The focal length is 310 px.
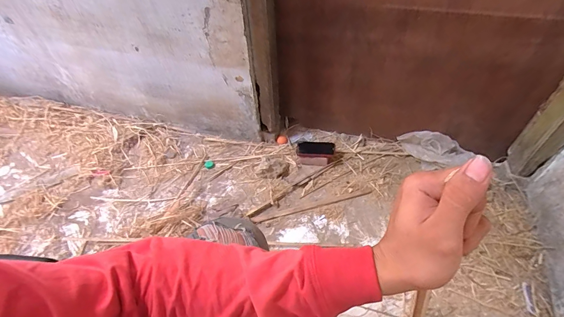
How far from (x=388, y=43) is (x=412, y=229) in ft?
2.648

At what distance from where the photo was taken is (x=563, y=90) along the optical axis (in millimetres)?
825

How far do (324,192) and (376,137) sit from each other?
0.294 meters

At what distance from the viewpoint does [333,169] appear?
109.2 cm

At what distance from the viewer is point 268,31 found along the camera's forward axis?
889mm

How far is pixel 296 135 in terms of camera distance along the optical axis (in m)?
1.212

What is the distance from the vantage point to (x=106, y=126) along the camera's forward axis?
127.8 cm

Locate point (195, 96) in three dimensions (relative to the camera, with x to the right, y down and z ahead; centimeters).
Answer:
(-31.0, -22.2, 111.7)

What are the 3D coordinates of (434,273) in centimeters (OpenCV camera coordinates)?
(11.3, 8.5, 23.1)

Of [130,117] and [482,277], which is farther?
[130,117]

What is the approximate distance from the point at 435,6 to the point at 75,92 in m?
1.373

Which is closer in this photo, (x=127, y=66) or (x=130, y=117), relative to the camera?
(x=127, y=66)

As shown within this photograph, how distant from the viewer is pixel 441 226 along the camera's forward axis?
22.1 centimetres

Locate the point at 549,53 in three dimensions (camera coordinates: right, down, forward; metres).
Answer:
(0.693, -0.273, 0.805)

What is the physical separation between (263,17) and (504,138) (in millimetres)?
865

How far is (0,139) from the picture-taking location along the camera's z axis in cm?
130.3

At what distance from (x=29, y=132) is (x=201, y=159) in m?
0.800

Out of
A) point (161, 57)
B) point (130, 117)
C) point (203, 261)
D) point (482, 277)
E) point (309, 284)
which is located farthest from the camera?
point (130, 117)

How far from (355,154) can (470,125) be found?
1.235 ft

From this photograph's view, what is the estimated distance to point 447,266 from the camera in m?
0.226

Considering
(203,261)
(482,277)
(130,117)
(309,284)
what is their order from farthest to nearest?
(130,117), (482,277), (203,261), (309,284)

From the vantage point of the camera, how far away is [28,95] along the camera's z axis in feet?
4.649

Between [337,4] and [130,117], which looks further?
[130,117]
